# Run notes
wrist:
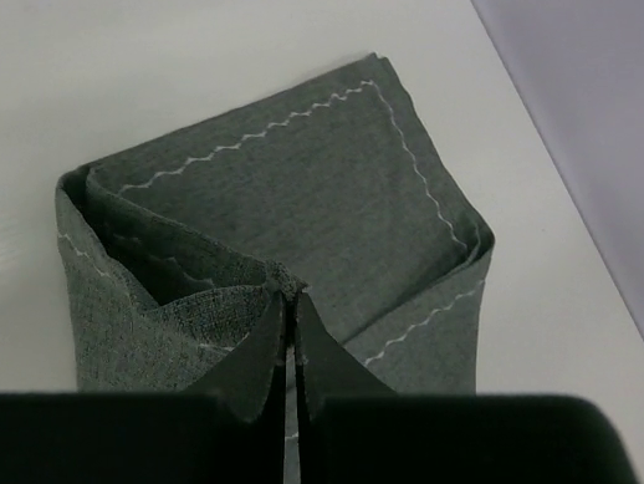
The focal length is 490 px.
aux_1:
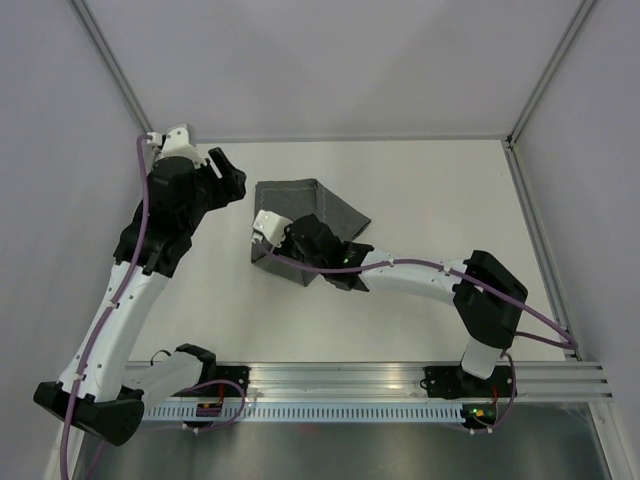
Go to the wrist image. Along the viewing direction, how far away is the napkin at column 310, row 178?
356 millimeters.
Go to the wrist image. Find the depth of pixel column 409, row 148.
415 millimeters.
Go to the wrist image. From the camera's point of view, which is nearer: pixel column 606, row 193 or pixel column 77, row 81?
Pixel column 77, row 81.
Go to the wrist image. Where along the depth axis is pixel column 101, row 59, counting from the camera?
293 millimeters.
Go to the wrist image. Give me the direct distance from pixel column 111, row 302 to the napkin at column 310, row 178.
186 millimeters.
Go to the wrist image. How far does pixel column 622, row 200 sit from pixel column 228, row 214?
438 millimeters.
